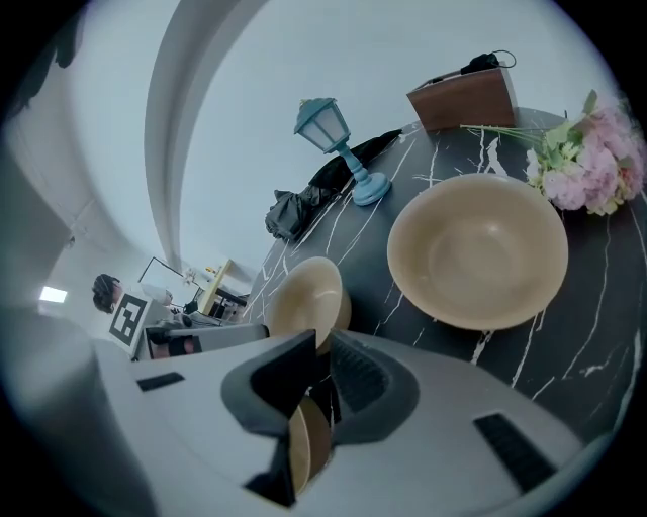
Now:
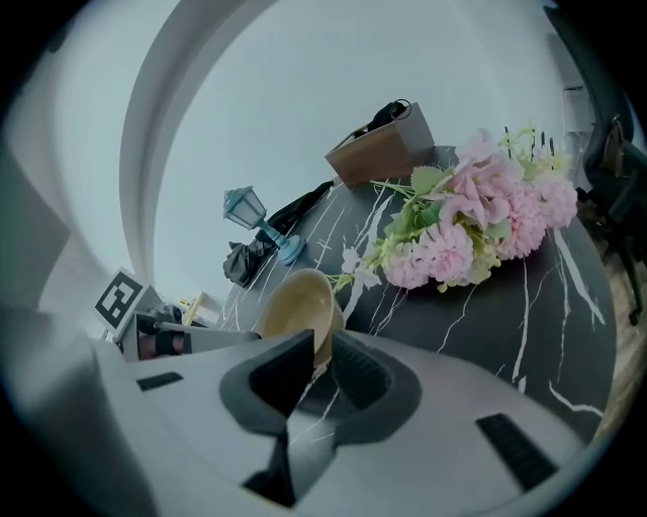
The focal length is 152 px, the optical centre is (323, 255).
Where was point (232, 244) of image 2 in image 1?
[278, 193]
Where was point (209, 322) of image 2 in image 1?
[236, 292]
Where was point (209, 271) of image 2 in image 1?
[239, 236]
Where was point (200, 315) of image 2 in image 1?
[226, 284]
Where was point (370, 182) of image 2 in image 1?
[461, 127]
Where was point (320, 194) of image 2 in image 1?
[388, 141]
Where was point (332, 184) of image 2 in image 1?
[400, 132]
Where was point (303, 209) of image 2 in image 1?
[368, 155]
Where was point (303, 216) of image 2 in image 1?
[370, 162]
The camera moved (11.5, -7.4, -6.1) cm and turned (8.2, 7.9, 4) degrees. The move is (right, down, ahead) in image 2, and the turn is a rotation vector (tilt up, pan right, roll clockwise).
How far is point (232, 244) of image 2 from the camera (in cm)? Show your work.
Match in image 1: (278, 193)
Lens distortion: too large to triangulate
Depth by eye ≈ 48.4 cm
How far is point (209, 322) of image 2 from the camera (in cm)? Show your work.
Match in image 1: (236, 292)
Lens distortion: too large to triangulate
Depth by eye ≈ 207.2 cm
